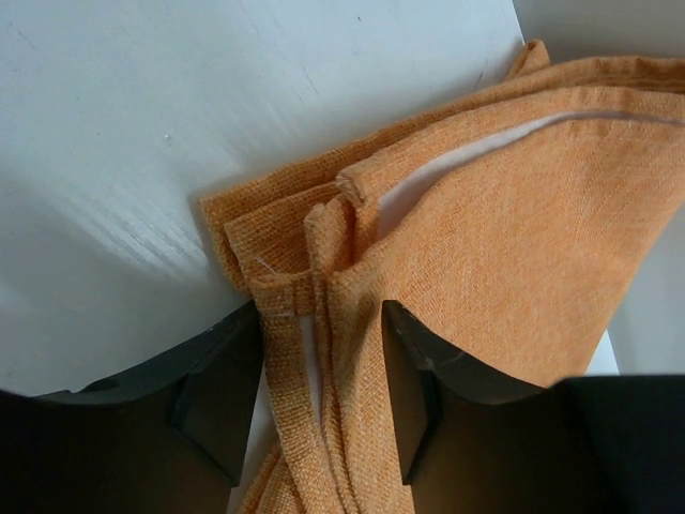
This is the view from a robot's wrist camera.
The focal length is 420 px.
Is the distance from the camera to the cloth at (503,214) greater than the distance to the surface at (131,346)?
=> yes
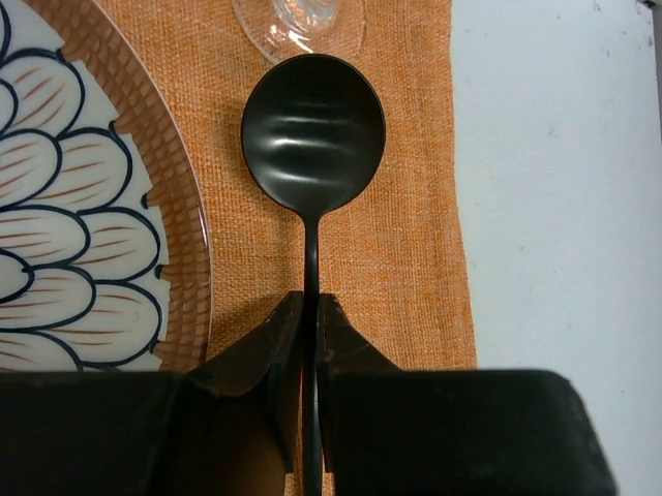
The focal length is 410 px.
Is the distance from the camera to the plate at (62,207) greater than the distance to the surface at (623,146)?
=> no
